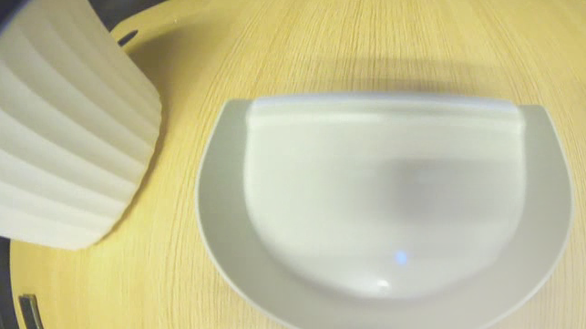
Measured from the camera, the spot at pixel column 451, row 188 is 14 cm away.
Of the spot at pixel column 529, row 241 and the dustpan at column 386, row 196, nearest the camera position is the spot at pixel column 529, row 241.
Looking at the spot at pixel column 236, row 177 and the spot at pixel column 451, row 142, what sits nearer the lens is the spot at pixel column 451, row 142.
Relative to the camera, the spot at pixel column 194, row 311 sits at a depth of 16 cm.
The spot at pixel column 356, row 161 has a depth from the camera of 16 cm.
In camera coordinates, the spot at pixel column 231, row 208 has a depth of 16 cm.
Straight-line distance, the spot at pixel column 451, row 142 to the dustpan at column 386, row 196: 5 cm.
